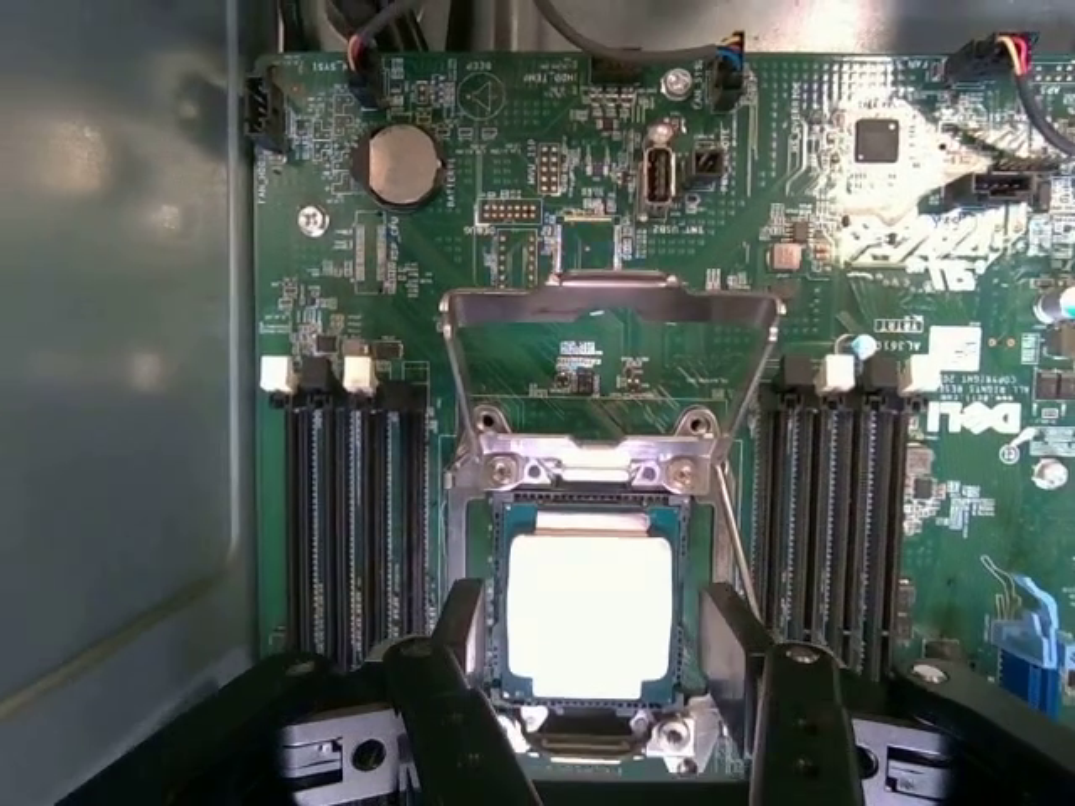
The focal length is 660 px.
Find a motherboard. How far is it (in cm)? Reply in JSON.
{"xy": [610, 326], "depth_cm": 17.3}
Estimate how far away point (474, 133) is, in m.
0.171
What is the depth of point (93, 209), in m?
0.117
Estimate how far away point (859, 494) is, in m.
0.170
